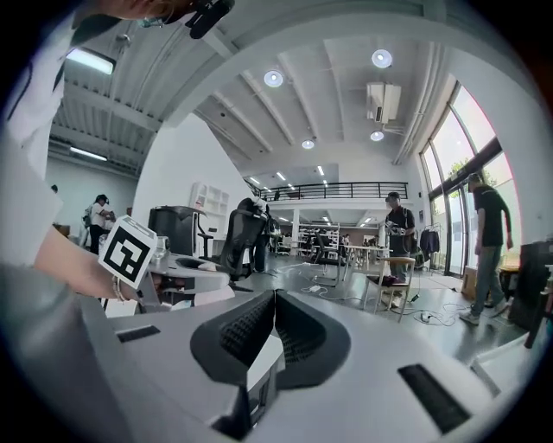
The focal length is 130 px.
* **the surface at (191,229) camera depth (meters):** 1.48
* **closer one (the surface at (245,200), the surface at (186,238)):** surface at (245,200)
* **more distant of the surface at (177,225) / the surface at (311,283):** surface at (311,283)
* **the surface at (362,144) distance from viewpoint (meters):** 4.34
* **the surface at (239,277) depth value (meters):** 1.26
* **estimated 3D distance, the surface at (177,225) to the surface at (245,200) (meters):** 0.95
